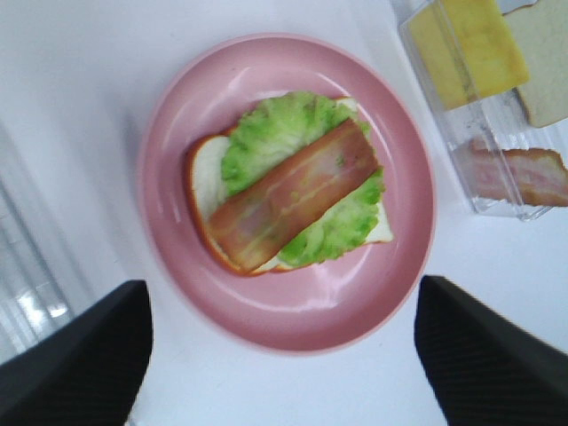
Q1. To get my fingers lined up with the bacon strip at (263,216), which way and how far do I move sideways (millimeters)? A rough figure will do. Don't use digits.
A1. left: ten millimetres

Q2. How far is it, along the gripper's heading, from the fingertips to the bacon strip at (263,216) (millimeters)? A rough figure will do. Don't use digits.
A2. one hundred forty-three millimetres

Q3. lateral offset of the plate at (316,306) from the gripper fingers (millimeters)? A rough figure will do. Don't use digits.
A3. right: twenty-six millimetres

